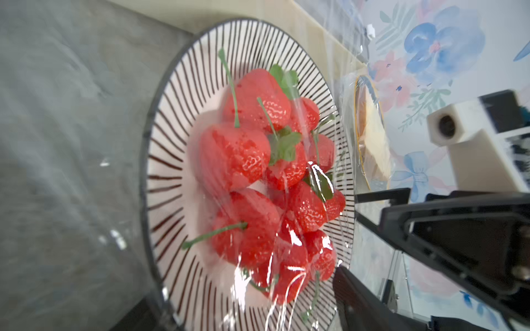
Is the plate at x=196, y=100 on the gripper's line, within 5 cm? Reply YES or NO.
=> NO.
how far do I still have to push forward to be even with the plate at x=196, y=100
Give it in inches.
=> 1.5 in from the fingertips.
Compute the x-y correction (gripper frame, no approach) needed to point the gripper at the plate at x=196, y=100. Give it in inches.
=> Go 1.3 in to the left and 2.9 in up.
